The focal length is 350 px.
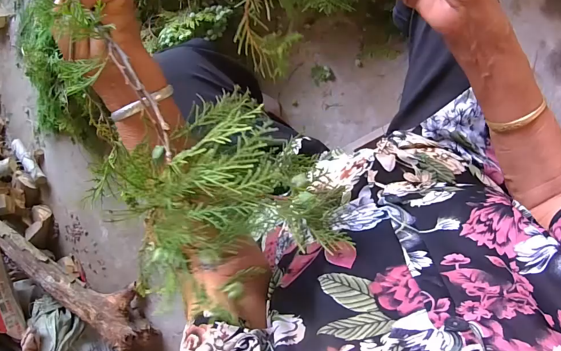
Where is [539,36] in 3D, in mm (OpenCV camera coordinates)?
(655, -343, 668)

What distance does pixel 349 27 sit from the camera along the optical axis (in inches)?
31.33

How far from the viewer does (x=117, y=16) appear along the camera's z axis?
224 millimetres

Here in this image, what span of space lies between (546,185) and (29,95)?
157.1 centimetres

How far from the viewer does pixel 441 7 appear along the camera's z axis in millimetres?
222

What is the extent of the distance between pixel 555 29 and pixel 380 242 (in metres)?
0.861

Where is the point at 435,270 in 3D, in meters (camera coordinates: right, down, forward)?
(0.100, 0.064, 0.211)

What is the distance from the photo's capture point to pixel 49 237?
118.9 cm

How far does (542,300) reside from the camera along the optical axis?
0.173 meters

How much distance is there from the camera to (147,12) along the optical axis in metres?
0.787

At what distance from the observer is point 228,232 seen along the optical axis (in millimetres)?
204

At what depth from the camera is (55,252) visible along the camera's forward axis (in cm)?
121.3

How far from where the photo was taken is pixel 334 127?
0.849 metres

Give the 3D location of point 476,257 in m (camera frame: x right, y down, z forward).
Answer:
(0.129, 0.058, 0.207)
